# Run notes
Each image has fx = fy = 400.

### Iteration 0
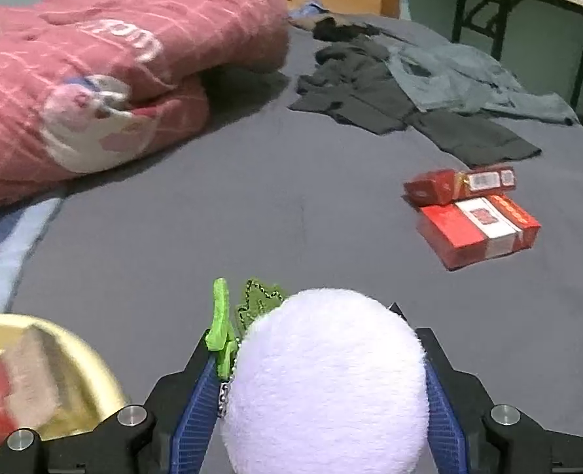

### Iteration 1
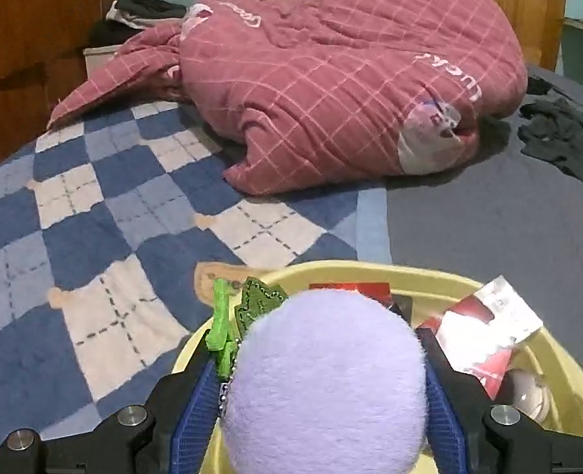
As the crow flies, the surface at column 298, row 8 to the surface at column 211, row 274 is 27 in.
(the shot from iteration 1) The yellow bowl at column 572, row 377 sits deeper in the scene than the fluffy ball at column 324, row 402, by 7 in.
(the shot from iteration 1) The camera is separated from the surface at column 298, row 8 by 32 in.
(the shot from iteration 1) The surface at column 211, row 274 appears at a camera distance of 17 in.
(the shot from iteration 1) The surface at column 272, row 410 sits 4 in from the camera.
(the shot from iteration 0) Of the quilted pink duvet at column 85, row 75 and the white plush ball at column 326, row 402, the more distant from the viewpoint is the quilted pink duvet.
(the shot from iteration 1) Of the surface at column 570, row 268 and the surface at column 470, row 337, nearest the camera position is the surface at column 470, row 337.
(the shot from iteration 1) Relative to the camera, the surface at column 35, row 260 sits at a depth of 17 in.
